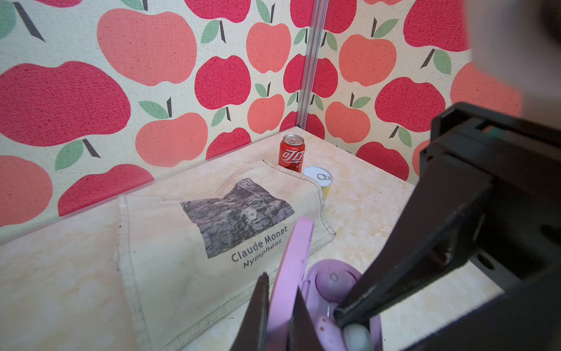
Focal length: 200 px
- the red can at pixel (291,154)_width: 61 mm
